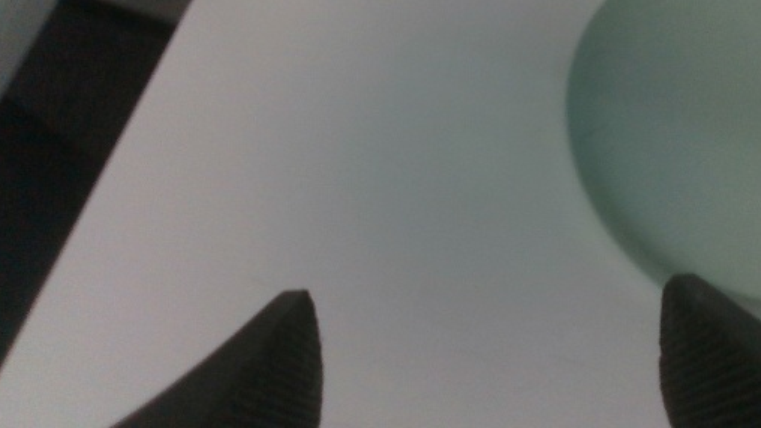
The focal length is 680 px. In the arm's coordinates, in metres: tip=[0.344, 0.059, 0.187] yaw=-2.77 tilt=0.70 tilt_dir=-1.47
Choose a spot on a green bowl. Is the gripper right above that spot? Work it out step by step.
Green bowl: at (757, 135)
Where the gripper would land: (400, 359)
Offset right in the picture ≈ 0.175 m
Offset up in the picture ≈ 0.101 m
Picture right, in the arm's axes = (cos(yaw), sin(yaw)) = (cos(-2.77), sin(-2.77)) = (-0.932, -0.363)
Picture up, in the arm's axes = (-sin(yaw), cos(yaw)) = (0.363, -0.932)
Move = offset right · picture right + offset up · picture up = 0.175 · (-0.932, -0.363) + 0.101 · (0.363, -0.932) = (-0.126, -0.158) m
Target = tip + move = (0.344, 0.059) + (-0.126, -0.158) = (0.218, -0.099) m
Length of the move = √((-0.126)² + (-0.158)²) = 0.202 m
Lined up (within 0.02 m)? 0.202 ≥ 0.02, so no
